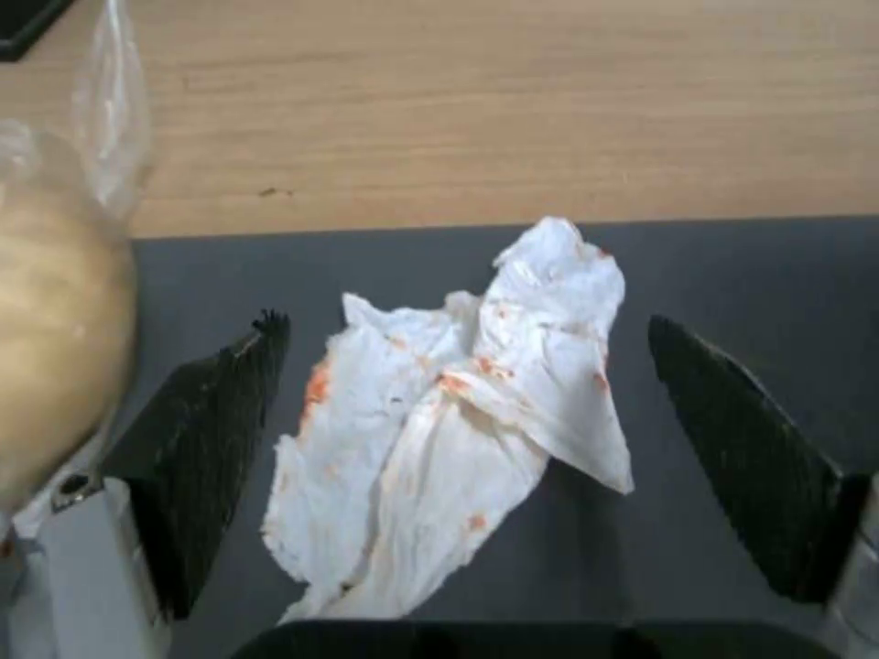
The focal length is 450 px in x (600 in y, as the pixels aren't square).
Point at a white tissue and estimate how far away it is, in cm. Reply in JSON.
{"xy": [367, 524], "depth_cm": 12.0}
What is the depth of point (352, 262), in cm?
18.0
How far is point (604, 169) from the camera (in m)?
0.23
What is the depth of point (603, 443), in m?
0.14
